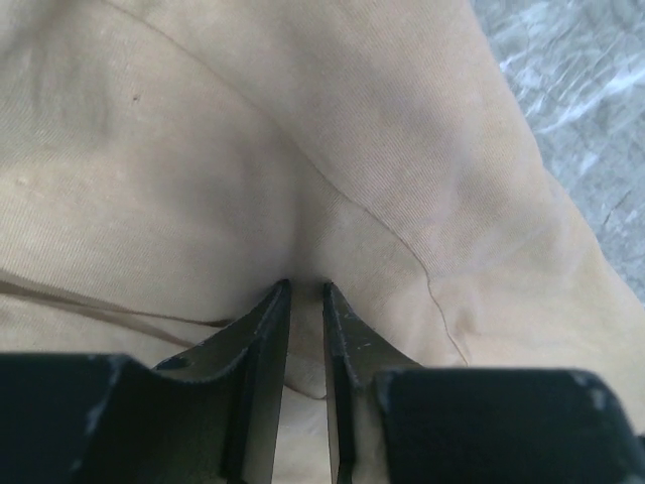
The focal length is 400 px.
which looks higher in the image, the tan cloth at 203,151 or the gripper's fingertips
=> the tan cloth at 203,151
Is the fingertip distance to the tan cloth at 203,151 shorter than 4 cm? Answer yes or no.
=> no
